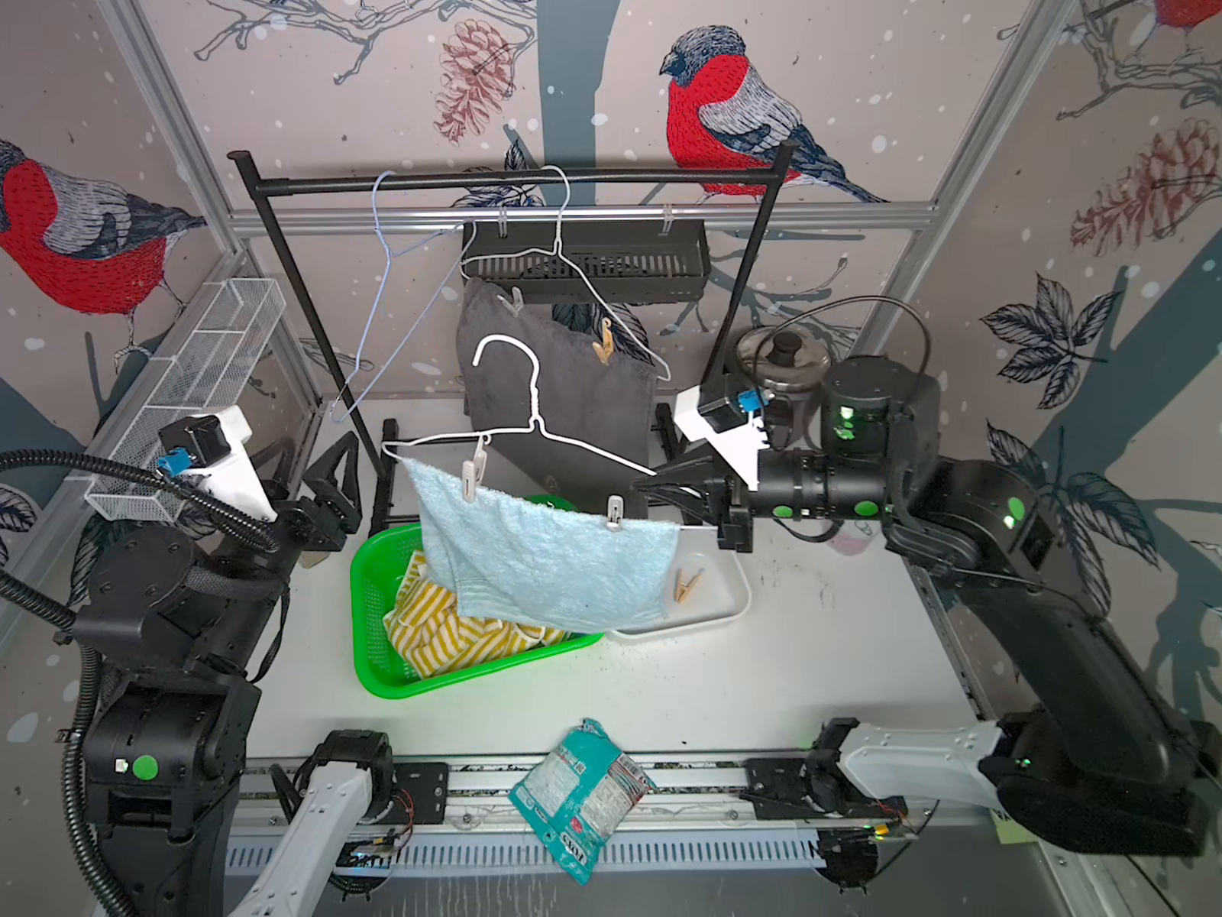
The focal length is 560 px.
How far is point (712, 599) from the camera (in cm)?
91.4
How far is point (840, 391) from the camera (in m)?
0.387
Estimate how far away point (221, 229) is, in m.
0.943
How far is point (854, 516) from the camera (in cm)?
43.1
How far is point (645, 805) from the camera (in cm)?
74.1
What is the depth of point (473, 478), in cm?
57.2
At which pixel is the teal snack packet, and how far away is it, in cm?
(586, 792), 71.7 cm
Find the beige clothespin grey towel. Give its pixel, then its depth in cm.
(517, 305), 81.7 cm
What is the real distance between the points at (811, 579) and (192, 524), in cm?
102.7
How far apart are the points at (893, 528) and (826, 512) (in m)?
0.054
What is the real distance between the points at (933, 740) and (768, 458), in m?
0.357
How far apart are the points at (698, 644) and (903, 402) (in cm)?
62.6
